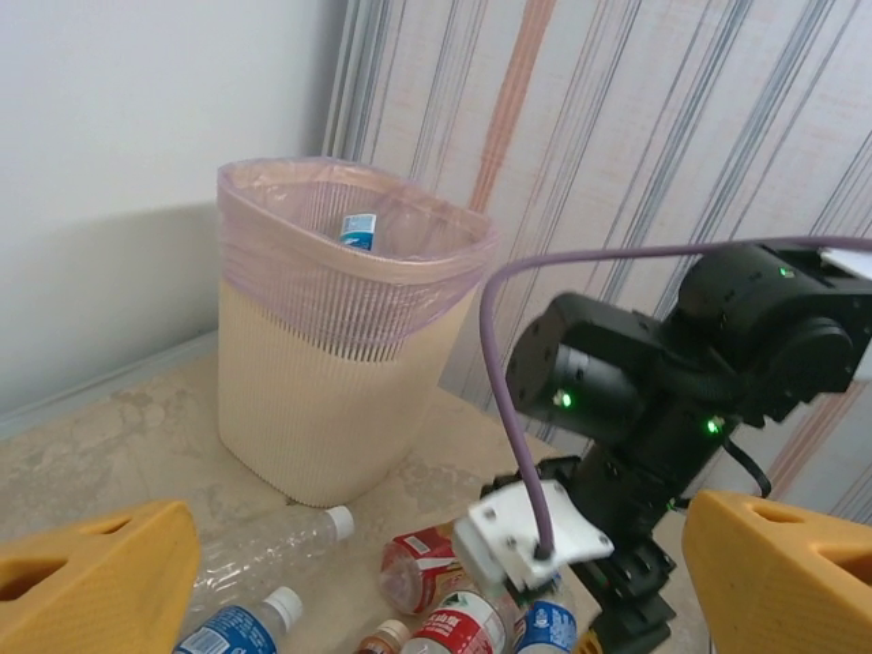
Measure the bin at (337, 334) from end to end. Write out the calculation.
True span: about 37.5 cm
Opposite edges: (249, 467), (373, 169)
Span in the image = sqrt((373 - 249)^2 + (467 - 169)^2) = 323 px
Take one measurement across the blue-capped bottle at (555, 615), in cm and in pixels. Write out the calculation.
True span: about 4.3 cm
Opposite edges: (525, 615), (574, 615)
Span in the image = 574 - 525 = 49 px
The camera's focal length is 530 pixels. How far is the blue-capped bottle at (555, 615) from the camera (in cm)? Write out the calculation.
Depth = focal length * true span / span in the image = 530 * 4.3 / 49 = 46.5 cm
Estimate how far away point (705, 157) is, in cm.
64.6
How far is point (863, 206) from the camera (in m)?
0.592
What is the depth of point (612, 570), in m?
0.302
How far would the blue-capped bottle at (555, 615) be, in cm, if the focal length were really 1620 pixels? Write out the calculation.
Depth = focal length * true span / span in the image = 1620 * 4.3 / 49 = 142.2 cm
